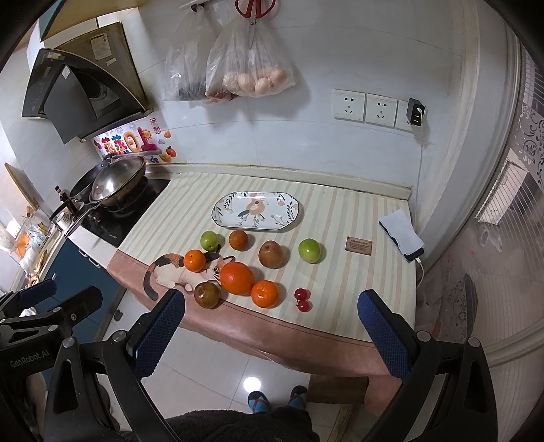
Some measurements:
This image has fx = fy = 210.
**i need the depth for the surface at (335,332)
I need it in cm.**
approximately 40.8 cm

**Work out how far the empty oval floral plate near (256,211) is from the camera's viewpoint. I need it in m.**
approximately 0.664 m

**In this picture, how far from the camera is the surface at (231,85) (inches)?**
approximately 17.5 in

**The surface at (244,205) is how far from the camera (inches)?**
approximately 27.2 in

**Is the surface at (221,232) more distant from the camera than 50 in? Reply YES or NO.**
NO

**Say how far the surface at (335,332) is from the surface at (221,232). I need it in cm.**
approximately 43.1 cm

